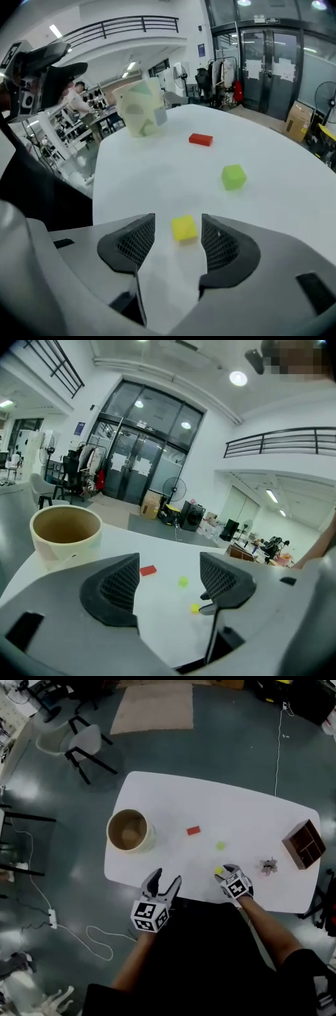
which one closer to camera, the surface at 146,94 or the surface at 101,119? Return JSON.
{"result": "surface at 146,94"}
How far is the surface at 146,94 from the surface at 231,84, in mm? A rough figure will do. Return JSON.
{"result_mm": 3304}
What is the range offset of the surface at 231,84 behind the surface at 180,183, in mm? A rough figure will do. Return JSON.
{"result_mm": 1782}
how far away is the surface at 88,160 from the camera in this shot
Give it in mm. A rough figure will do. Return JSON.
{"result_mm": 2085}
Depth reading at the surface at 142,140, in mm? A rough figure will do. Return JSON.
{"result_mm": 356}
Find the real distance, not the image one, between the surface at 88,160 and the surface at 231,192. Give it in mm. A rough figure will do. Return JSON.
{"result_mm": 2823}
